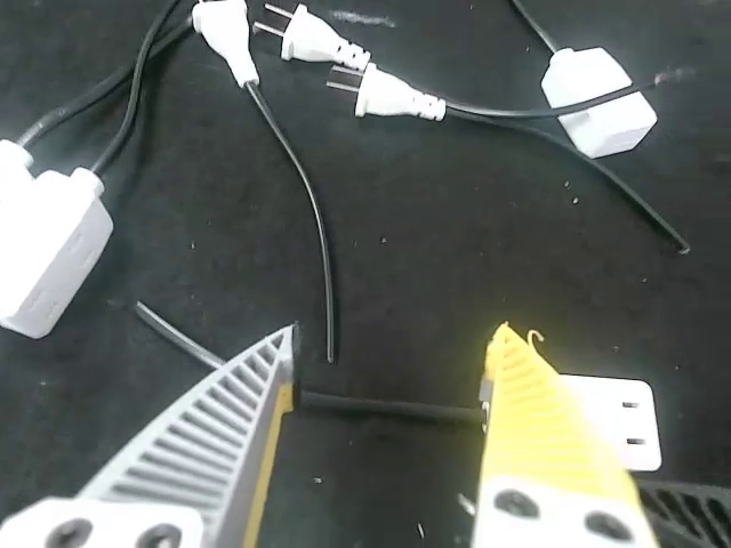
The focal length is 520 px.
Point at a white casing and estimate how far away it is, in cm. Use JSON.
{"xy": [57, 225], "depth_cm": 16.3}
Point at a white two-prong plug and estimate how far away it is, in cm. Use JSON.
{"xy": [308, 37], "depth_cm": 22.9}
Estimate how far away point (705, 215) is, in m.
0.237
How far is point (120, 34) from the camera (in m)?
0.229
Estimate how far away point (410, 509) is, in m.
0.171
